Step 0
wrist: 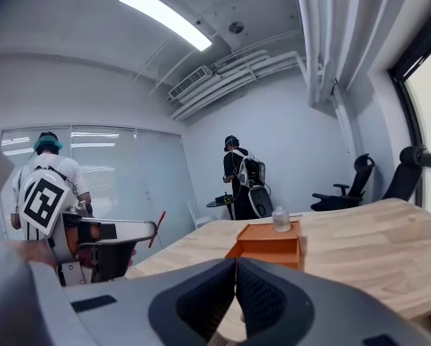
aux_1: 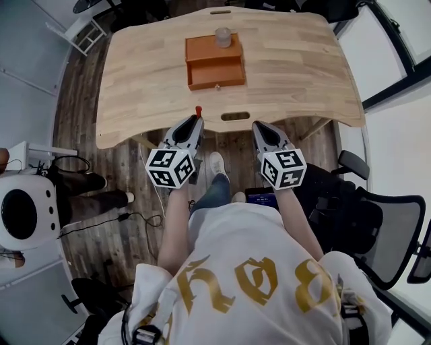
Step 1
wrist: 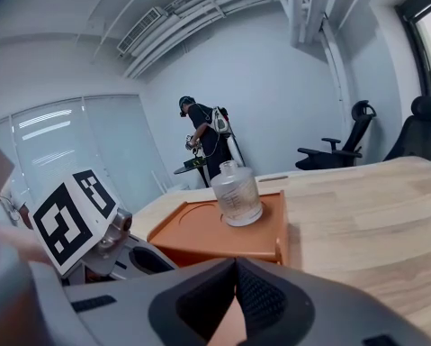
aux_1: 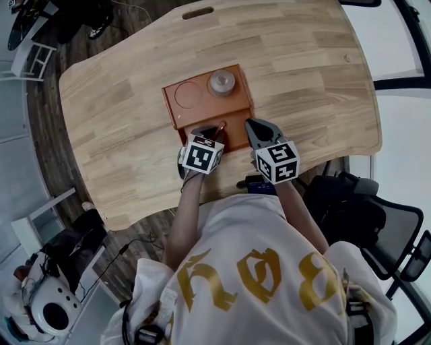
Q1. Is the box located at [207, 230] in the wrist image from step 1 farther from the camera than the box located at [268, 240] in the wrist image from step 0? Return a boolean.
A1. false

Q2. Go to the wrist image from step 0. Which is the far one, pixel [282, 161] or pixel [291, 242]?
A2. pixel [282, 161]

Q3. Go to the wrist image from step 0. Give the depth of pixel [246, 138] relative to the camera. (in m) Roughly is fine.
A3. 2.5

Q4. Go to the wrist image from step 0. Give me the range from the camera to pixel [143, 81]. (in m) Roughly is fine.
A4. 2.6

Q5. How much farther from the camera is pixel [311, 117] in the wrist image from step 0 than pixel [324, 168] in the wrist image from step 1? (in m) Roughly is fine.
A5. 0.8

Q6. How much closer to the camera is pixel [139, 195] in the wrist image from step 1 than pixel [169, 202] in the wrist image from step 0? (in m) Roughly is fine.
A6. 0.4

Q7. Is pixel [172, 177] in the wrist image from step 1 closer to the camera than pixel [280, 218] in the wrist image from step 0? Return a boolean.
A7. false

